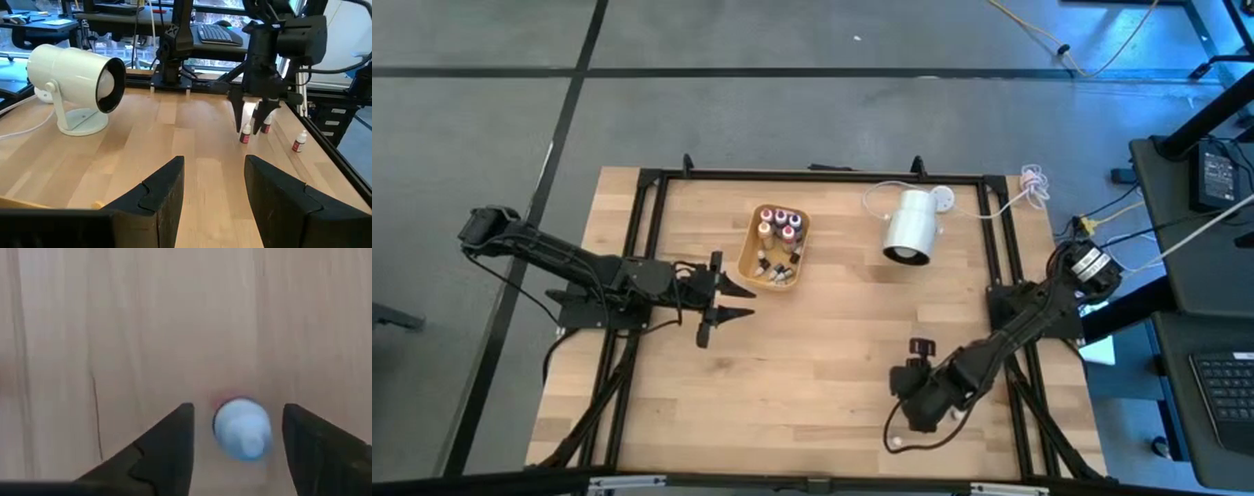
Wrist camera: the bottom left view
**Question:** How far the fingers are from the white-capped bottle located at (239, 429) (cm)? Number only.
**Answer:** 0.7

